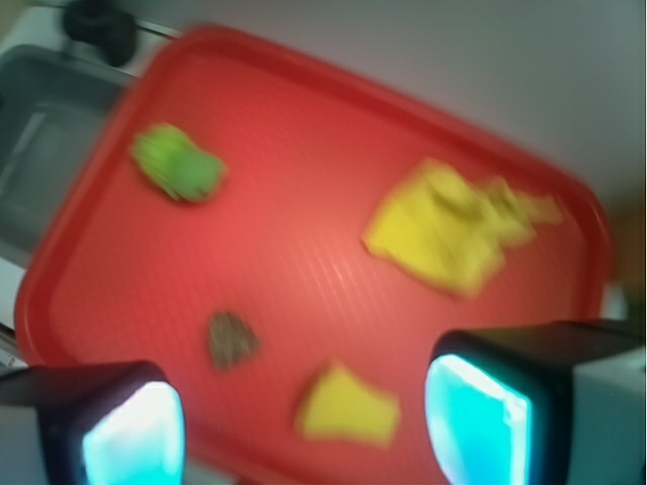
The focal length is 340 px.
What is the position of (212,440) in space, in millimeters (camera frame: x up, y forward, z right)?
(-127, 214, -62)

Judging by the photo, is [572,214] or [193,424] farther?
[572,214]

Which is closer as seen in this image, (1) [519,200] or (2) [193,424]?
(2) [193,424]

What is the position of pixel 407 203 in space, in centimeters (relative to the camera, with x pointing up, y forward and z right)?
(3.3, 25.3, 7.7)

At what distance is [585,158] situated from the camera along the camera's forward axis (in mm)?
268

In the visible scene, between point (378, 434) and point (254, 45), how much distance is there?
0.989 ft

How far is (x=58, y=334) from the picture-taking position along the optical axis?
224 millimetres

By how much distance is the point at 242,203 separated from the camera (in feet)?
0.823

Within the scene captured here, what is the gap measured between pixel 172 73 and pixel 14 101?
0.143 metres

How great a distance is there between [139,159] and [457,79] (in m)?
0.259

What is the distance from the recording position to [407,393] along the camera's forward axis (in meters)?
0.234

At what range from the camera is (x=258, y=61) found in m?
0.270

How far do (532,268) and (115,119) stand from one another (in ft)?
1.138

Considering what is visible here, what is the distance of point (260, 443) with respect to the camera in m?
0.220

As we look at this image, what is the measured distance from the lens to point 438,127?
0.887 ft

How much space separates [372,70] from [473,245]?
0.538ft

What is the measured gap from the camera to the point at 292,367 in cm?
23.2

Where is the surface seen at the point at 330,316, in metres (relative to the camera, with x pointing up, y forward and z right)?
(-0.050, 0.241, 0.016)

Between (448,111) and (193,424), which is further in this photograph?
(448,111)

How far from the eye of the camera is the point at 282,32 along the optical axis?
0.891 feet

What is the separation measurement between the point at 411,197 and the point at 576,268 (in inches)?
6.07
